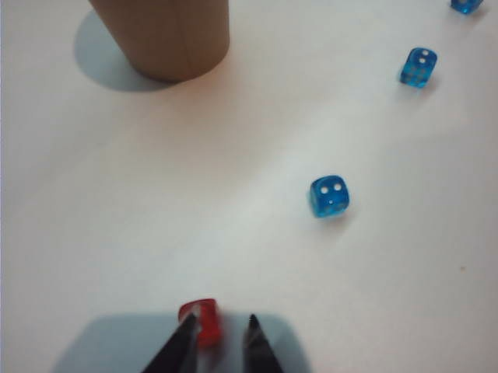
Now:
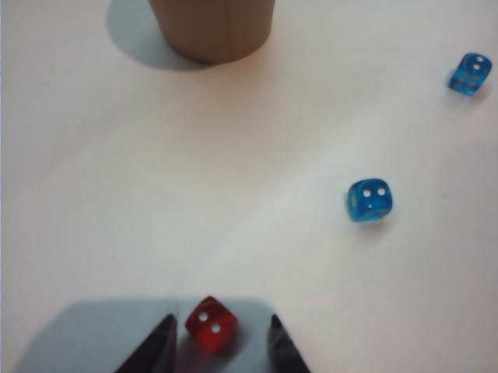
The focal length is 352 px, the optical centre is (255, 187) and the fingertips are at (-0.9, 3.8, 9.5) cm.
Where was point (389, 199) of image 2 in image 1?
[346, 193]
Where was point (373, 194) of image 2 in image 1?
[330, 190]
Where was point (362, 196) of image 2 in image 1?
[321, 193]
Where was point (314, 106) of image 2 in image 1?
[275, 112]
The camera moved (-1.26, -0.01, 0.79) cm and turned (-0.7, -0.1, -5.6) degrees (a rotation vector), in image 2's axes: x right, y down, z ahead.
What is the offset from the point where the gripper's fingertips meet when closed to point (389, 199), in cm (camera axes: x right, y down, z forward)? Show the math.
Same point in image 1: (346, 193)
Lens distortion: small
With the camera's turn undone = (346, 193) rotated by (0.7, 0.1, 5.6) degrees = (346, 198)
Parallax in x = 346 - 389 = -43 px
Pixels from centre = 346 - 255 = 91 px
Depth = (focal length * move right - pixels from centre * move ahead) / parallax = (352 * (-1.26) - 91 * 0.79) / (-43) = (-443.52 - 71.89) / (-43) = -515.41 / (-43) = 12.0 cm
Right of the camera = (x - centre x) * depth / focal length = (389 - 255) * 12.0 / 352 = 4.6 cm
Down from the camera = (y - centre y) * depth / focal length = (199 - 187) * 12.0 / 352 = 0.4 cm
Offset = (right, down, depth) - fingertips = (4.6, 0.4, 12.0) - (-0.9, 3.8, 9.5) = (5.5, -3.4, 2.5) cm
If I closed now, would that point be between the fingertips? no
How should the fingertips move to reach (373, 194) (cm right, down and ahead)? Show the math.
Same point in image 1: (330, 190)
Lens distortion: small
With the camera's turn undone = (330, 190) rotated by (0.7, 0.1, 5.6) degrees = (330, 193)
Parallax in x = 330 - 373 = -43 px
Pixels from centre = 330 - 255 = 75 px
Depth = (focal length * move right - pixels from centre * move ahead) / parallax = (352 * (-1.26) - 75 * 0.79) / (-43) = (-443.52 - 59.25) / (-43) = -502.77 / (-43) = 11.7 cm
Right of the camera = (x - centre x) * depth / focal length = (373 - 255) * 11.7 / 352 = 3.9 cm
Down from the camera = (y - centre y) * depth / focal length = (194 - 187) * 11.7 / 352 = 0.2 cm
Offset = (right, down, depth) - fingertips = (3.9, 0.2, 11.7) - (-0.9, 3.8, 9.5) = (4.8, -3.6, 2.2) cm
If I closed now, would that point be between the fingertips? no
